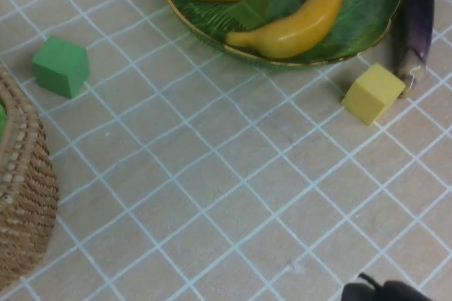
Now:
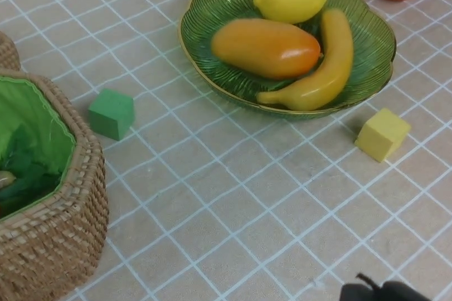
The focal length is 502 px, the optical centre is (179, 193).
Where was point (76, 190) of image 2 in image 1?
[7, 177]
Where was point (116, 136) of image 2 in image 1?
[68, 94]
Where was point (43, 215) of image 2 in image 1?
out of view
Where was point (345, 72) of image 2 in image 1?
[334, 19]
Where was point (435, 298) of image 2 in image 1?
[424, 281]
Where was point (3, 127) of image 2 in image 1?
out of view
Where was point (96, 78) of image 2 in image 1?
[44, 22]
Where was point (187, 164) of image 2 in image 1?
[152, 127]
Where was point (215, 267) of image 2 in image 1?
[183, 249]
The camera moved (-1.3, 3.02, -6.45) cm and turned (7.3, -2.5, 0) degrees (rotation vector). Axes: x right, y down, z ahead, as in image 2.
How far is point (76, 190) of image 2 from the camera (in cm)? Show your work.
Same point in image 1: (7, 177)
Lens distortion: small
Without the rotation = (7, 177) rotated by (-7.3, 2.5, 0) degrees = (31, 241)
Parallax in y = 241 - 190 = 51 px
Pixels from centre = 241 - 193 = 48 px
Depth = (focal length * move down - pixels from centre * move ahead) / parallax = (502 * 3.02 - 48 * (-6.45)) / 51 = (1516.04 - (-309.6)) / 51 = 1825.64 / 51 = 35.8 cm
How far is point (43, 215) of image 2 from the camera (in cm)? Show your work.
Same point in image 1: out of view, so can't triangulate
Estimated depth ~ 34.8 cm
